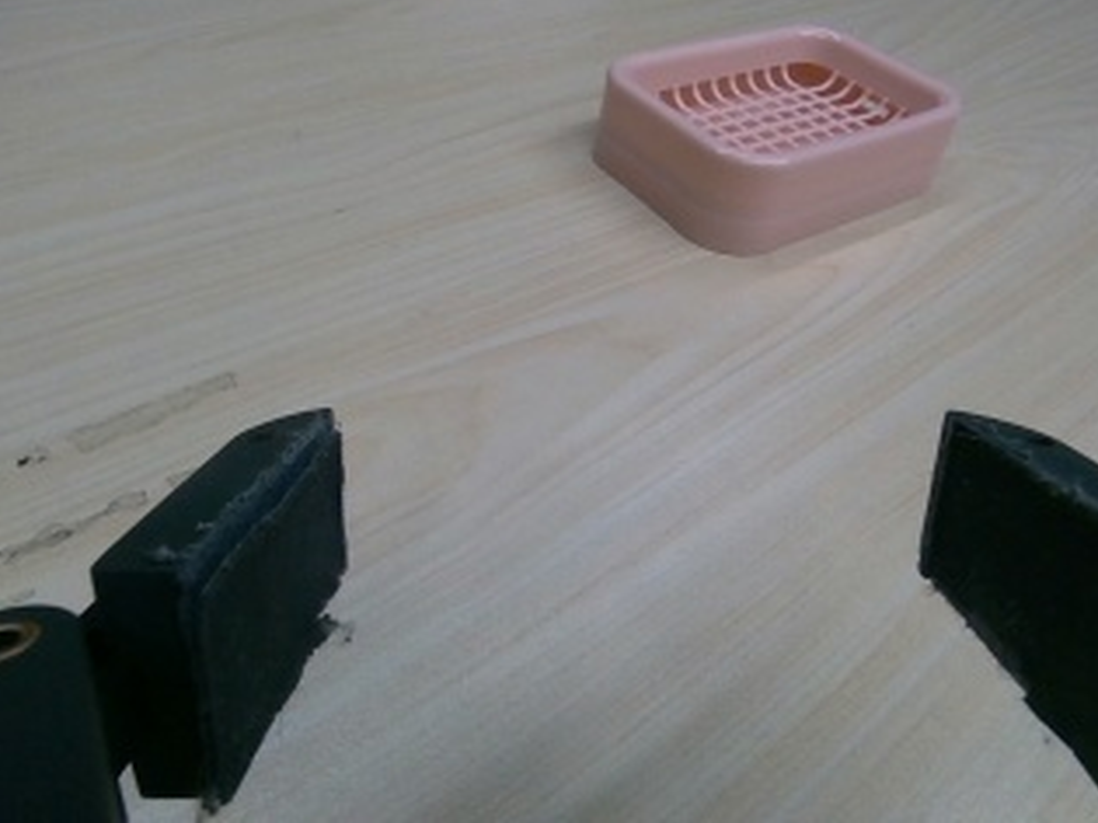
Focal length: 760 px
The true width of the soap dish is 127 millimetres.
